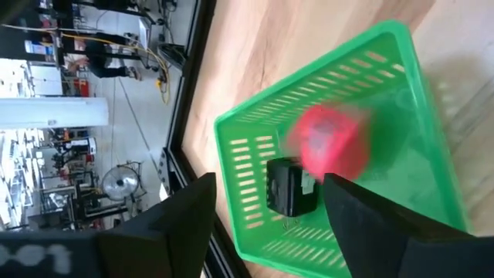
| fingertips to the green bin @ (366, 76) (cm) | 8.5 |
| the black plug block @ (292, 186) left/right from fingers (cm; use signs: + is left) | -2.3 |
| remaining TCP advance to the black plug block @ (292, 186) (cm) | 7.1 |
